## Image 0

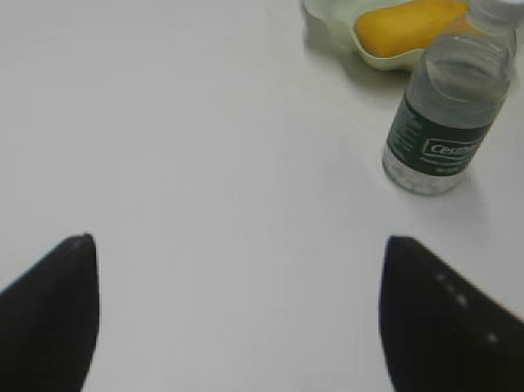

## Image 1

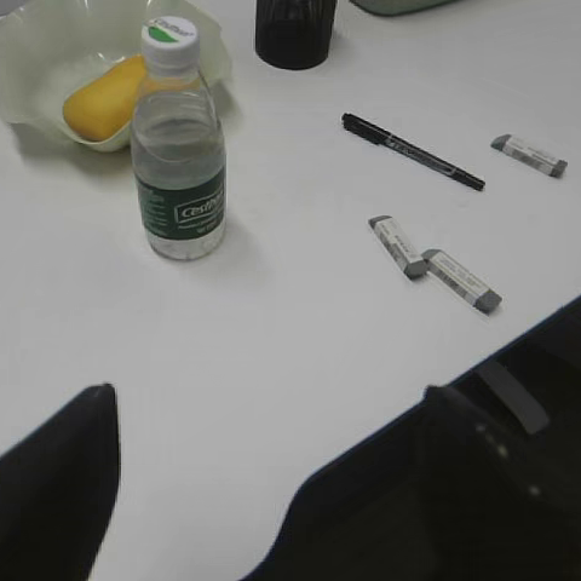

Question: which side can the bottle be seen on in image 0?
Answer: right

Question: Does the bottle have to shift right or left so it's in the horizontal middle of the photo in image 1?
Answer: right

